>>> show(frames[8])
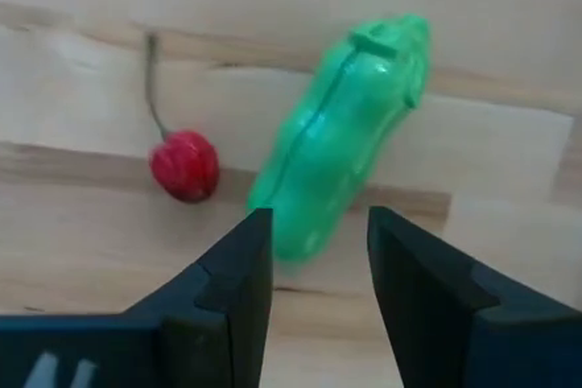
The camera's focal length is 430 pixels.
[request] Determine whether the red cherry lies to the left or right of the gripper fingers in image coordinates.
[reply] Left.
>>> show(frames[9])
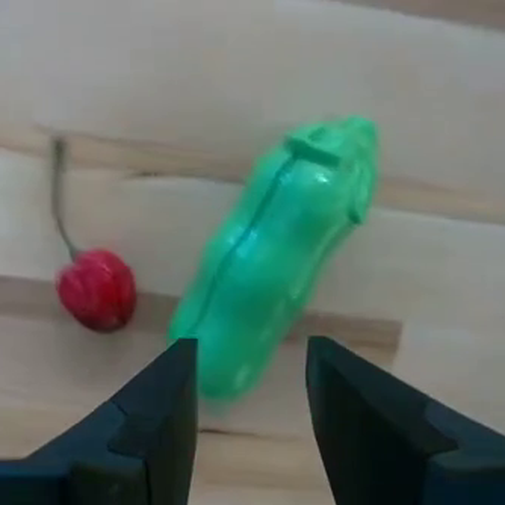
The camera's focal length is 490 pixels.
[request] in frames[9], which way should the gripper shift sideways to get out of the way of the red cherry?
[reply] Right.
